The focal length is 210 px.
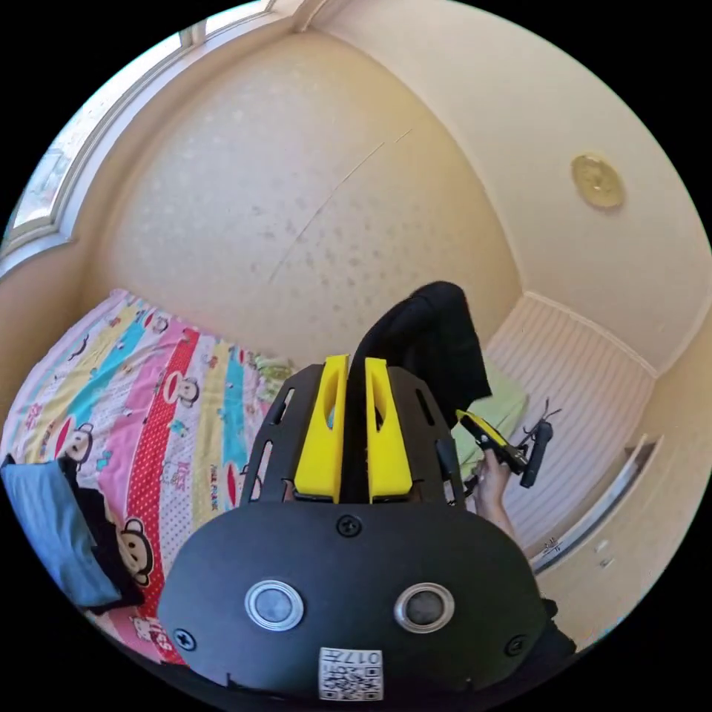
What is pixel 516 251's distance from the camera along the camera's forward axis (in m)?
1.835

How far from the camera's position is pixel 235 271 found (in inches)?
43.10

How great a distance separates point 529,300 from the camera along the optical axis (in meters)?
2.300

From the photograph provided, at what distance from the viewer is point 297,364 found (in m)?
1.605

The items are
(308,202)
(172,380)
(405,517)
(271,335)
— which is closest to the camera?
(405,517)

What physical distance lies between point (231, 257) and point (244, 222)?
0.752ft

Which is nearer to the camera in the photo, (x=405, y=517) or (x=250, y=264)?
(x=405, y=517)

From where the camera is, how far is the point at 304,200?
1.019m

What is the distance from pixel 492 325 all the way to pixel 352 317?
75.64 inches

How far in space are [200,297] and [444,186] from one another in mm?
1964

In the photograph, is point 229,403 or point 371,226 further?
point 371,226

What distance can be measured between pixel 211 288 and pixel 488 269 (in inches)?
97.93

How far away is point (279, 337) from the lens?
1448 mm

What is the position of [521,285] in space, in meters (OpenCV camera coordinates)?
(2.170, -1.055, 2.193)

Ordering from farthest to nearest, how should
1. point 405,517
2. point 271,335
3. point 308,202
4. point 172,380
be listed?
1. point 271,335
2. point 308,202
3. point 172,380
4. point 405,517

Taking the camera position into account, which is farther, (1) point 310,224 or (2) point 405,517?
(1) point 310,224

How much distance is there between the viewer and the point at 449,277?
1.731m

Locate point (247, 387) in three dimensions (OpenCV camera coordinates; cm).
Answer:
(-65.1, 13.2, 112.1)

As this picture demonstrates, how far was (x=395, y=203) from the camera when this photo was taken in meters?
1.213

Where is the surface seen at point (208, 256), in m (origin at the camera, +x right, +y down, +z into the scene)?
(-0.912, -0.654, 0.971)

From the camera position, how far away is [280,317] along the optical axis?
1.377 meters

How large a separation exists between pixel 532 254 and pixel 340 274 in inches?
86.59

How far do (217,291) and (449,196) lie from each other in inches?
73.99
